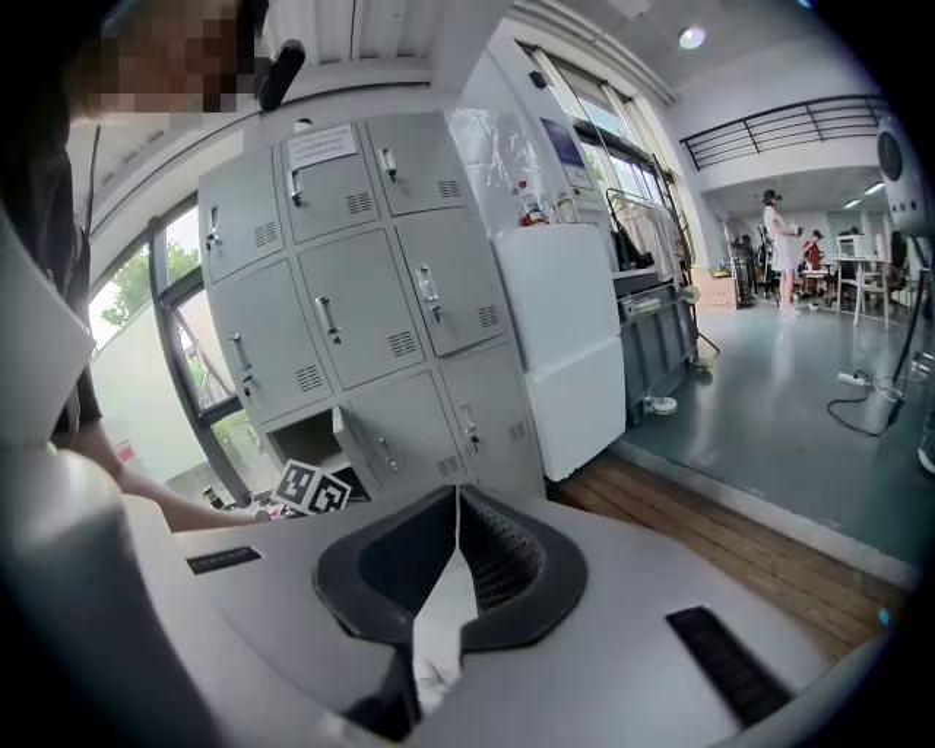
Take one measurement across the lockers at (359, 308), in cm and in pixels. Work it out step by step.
True size ≈ 21.3 cm
Endpoints: (333, 317), (405, 294)
Apparent size = √((405 - 333)² + (317 - 294)²) = 76 px
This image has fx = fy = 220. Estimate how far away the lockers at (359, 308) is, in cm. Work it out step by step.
Distance from the camera = focal length · true size / apparent size = 220 · 21.3 / 76 = 61.7 cm
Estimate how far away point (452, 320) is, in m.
0.67
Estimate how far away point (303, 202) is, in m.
0.46
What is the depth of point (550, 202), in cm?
73.2
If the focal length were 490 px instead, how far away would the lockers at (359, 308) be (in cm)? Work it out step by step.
Distance from the camera = focal length · true size / apparent size = 490 · 21.3 / 76 = 137.3 cm
